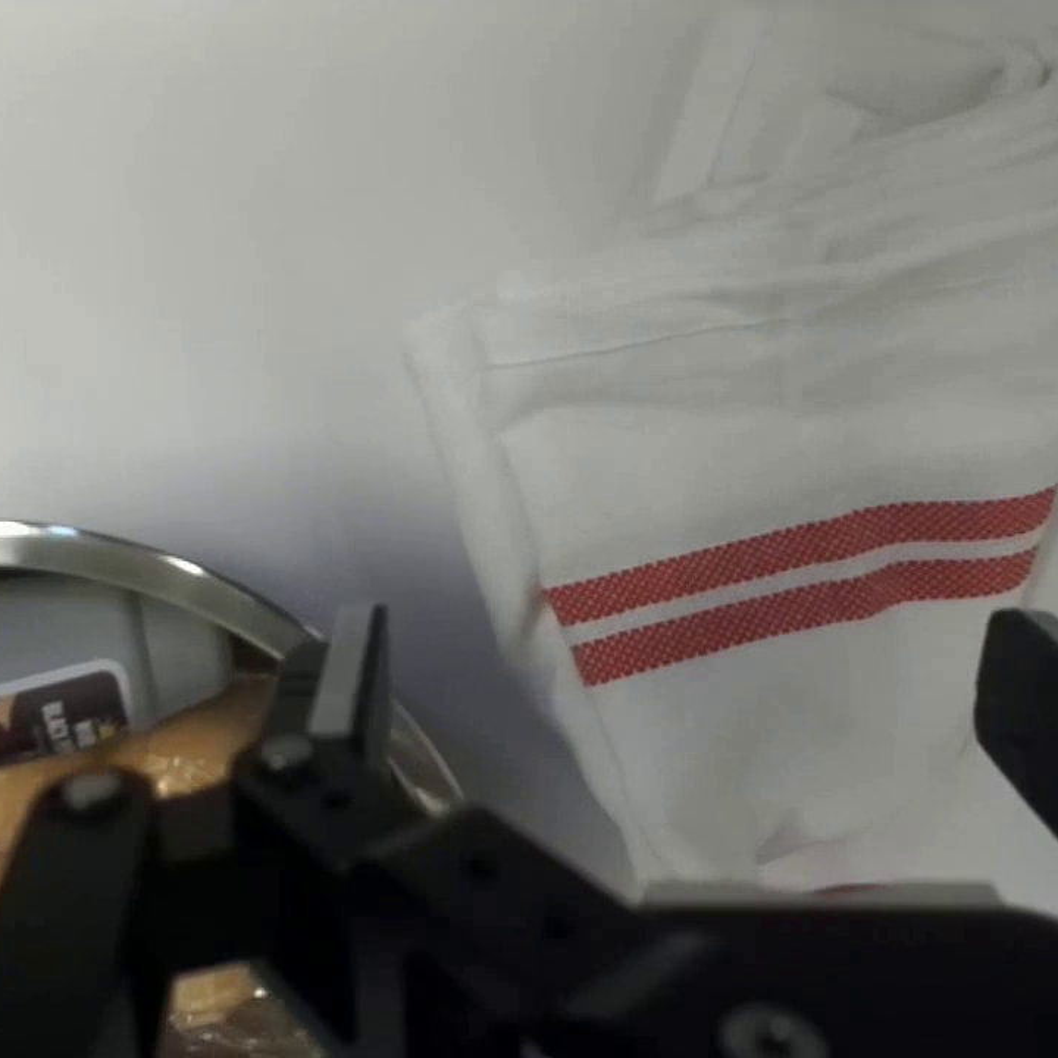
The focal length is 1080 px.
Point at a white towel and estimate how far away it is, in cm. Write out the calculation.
Pixel: (750, 398)
Opposite edges: (413, 363), (1050, 504)
Size in the image = √((1050 − 413)² + (504 − 363)²) = 652 px
Physical size ≈ 14.4 cm
Depth = focal length × physical size / size in the image = 1080 × 14.4 / 652 = 23.9 cm
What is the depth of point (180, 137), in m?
0.232
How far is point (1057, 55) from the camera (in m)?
0.207
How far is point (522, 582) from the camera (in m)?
0.252
